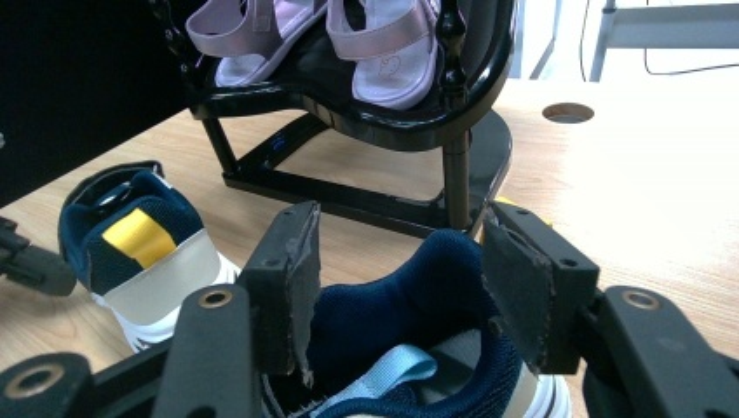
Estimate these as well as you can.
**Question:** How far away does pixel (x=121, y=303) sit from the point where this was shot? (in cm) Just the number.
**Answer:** 20.6

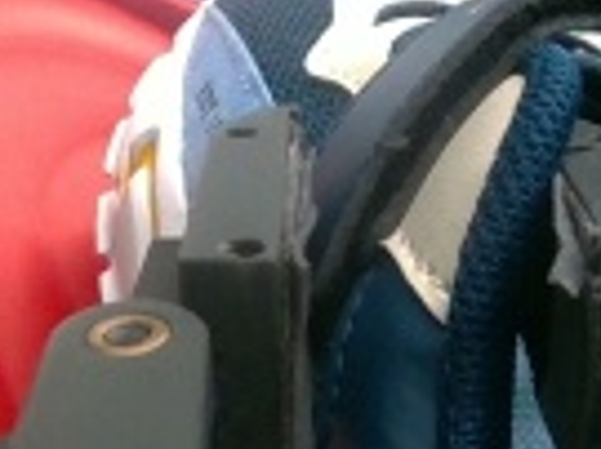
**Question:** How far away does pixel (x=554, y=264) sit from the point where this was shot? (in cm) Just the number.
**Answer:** 9.0

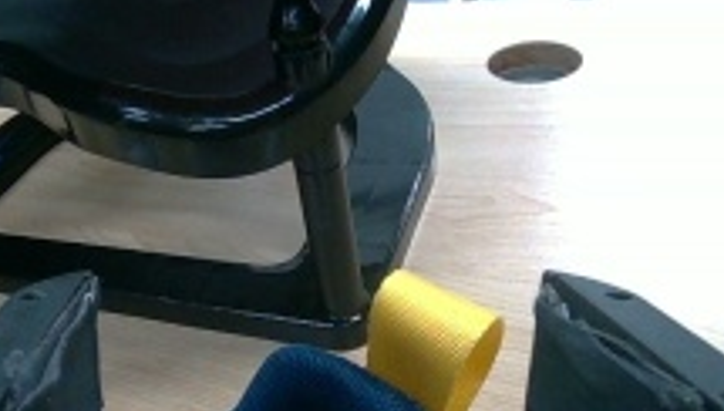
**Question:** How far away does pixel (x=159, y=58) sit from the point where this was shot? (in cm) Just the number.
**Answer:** 23.4

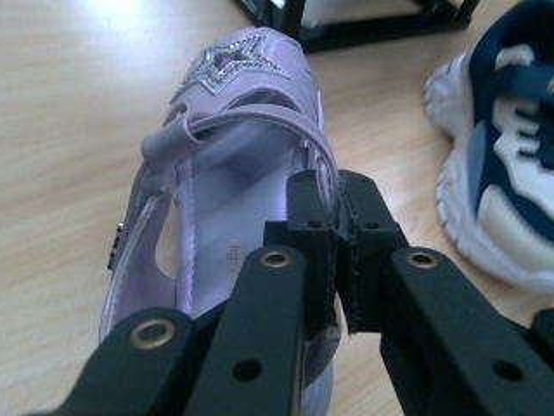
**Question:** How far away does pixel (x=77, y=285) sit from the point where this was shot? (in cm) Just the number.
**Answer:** 18.6

